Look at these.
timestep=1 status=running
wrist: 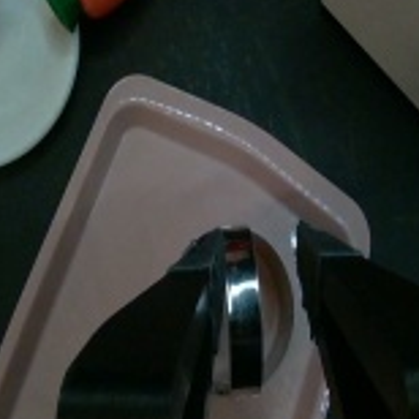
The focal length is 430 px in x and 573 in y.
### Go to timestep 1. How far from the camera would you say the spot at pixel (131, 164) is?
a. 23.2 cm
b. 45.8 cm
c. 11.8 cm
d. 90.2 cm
a

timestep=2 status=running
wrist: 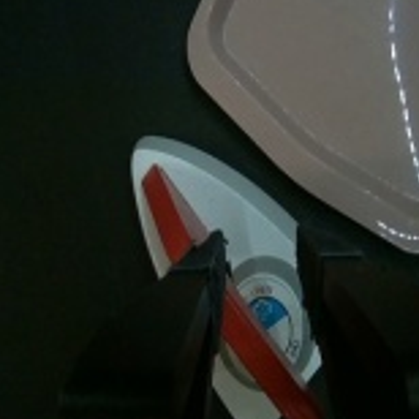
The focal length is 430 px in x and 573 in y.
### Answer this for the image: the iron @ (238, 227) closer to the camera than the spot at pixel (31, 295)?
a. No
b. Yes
b

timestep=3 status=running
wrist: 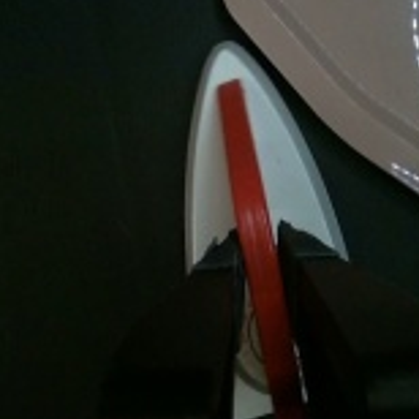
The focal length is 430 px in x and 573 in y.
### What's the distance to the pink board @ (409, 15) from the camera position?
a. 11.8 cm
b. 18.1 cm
b

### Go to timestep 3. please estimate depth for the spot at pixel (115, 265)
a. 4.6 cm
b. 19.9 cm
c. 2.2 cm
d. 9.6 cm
b

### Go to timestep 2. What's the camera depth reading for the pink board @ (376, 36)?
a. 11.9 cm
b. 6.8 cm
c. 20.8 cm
c

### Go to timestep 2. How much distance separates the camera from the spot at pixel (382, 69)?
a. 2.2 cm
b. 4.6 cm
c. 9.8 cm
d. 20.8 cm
d

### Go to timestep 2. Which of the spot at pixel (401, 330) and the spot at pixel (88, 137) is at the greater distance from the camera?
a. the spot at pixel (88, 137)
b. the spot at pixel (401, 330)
a

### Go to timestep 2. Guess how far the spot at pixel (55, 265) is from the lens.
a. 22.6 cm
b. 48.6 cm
a

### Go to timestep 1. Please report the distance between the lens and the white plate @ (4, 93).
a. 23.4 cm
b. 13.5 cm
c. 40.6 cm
a

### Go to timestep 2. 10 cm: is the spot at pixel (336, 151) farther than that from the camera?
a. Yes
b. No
a

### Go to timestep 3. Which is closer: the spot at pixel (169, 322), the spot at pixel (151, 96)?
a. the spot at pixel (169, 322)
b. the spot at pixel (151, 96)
a

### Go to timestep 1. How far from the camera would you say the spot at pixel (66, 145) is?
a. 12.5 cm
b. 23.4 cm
b

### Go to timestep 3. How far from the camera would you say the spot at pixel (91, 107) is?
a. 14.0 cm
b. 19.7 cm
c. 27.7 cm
b

